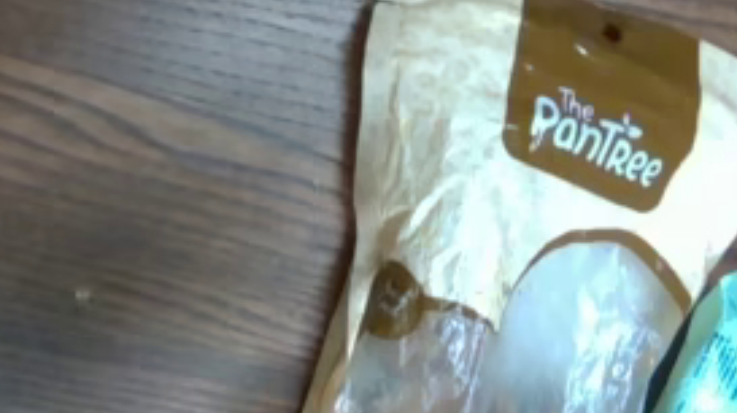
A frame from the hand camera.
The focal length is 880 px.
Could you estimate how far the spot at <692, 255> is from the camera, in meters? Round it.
About 0.30 meters
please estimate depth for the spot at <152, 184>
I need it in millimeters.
About 260 millimeters
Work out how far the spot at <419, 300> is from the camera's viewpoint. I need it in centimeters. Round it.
About 25 centimeters
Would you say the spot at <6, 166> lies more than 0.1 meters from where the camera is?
Yes
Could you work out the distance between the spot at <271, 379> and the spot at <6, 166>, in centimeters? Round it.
About 10 centimeters
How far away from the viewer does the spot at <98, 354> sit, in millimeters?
About 265 millimeters
